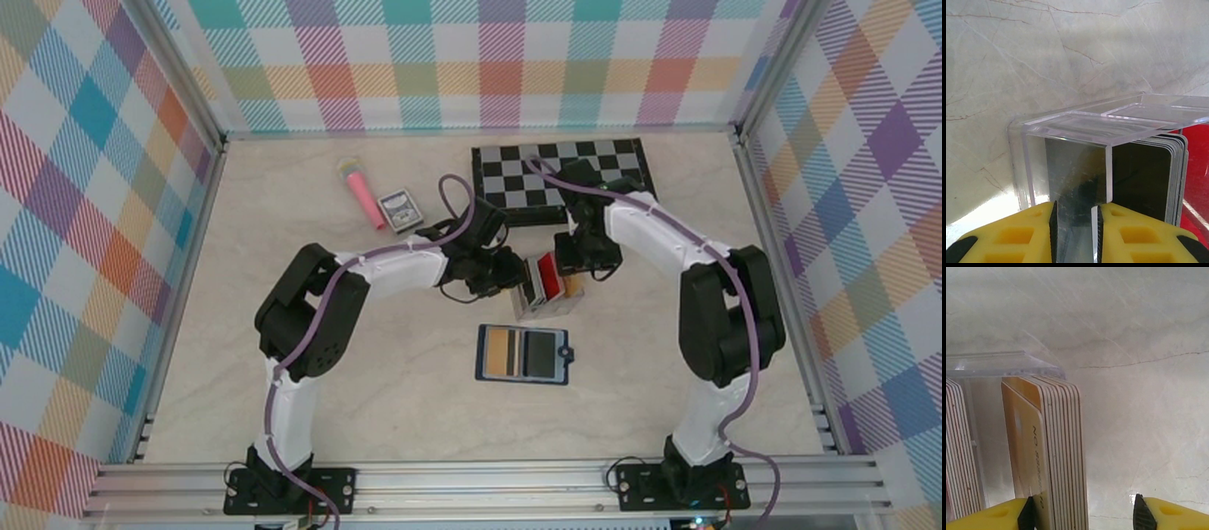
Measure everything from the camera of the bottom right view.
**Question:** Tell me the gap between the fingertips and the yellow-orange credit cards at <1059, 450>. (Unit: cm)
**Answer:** The gap is 2.8 cm.

